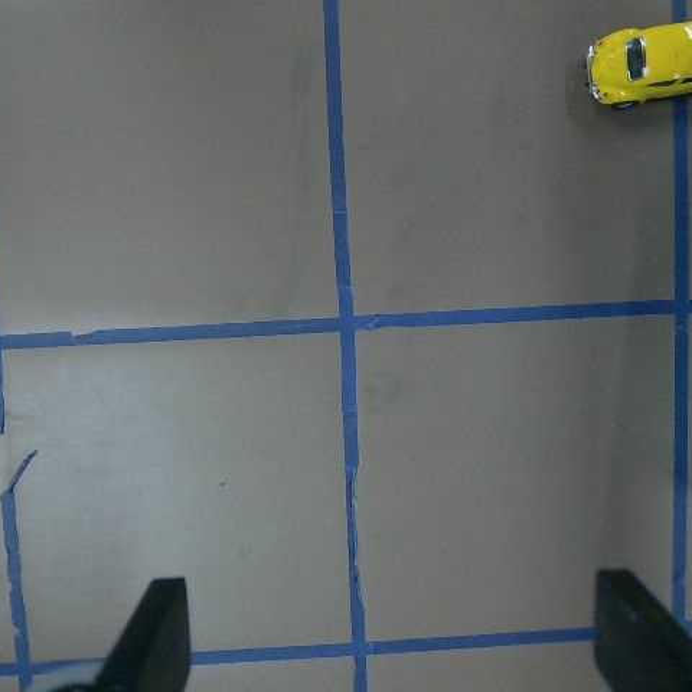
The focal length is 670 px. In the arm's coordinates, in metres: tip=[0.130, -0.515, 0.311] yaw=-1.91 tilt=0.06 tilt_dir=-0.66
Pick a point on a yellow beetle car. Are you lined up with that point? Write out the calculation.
Yellow beetle car: at (637, 65)
Going straight down, the gripper lands at: (348, 411)
Error right in the image ≈ 0.188 m
Error up in the image ≈ 0.224 m
Image right, in the arm's axes = (cos(yaw), sin(yaw)) = (cos(-1.91), sin(-1.91)) = (-0.333, -0.943)
Image up, in the arm's axes = (-sin(yaw), cos(yaw)) = (0.943, -0.333)
Move = error right × image right + error up × image up = 0.188 × (-0.333, -0.943) + 0.224 × (0.943, -0.333) = (0.149, -0.252) m
Goal = tip + move = (0.130, -0.515) + (0.149, -0.252) = (0.279, -0.767) m
Distance to move = √(0.149² + (-0.252)²) = 0.293 m
Lined up (within 0.02 m)? 0.293 ≥ 0.02, so no
